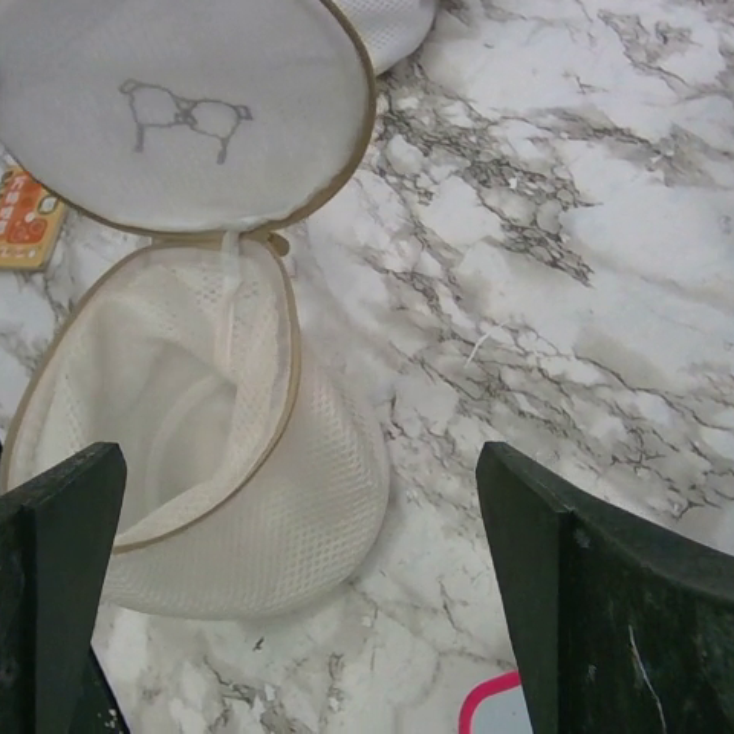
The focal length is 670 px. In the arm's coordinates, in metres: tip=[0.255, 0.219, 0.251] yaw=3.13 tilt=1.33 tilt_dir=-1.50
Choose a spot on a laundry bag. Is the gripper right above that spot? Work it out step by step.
Laundry bag: pixel (181, 110)
Where the gripper would land: (454, 586)
Gap right in the image ≈ -0.071 m
Gap up in the image ≈ 0.171 m
Image right, in the arm's axes = (cos(yaw), sin(yaw)) = (cos(3.13), sin(3.13)) = (-1.000, 0.012)
Image up, in the arm's axes = (-sin(yaw), cos(yaw)) = (-0.012, -1.000)
Move = gap right × image right + gap up × image up = -0.071 × (-1.000, 0.012) + 0.171 × (-0.012, -1.000) = (0.069, -0.172) m
Goal = tip + move = (0.255, 0.219) + (0.069, -0.172) = (0.324, 0.047) m
Length of the move = √(0.069² + (-0.172)²) = 0.185 m
Lined up (within 0.02 m)? 0.185 ≥ 0.02, so no
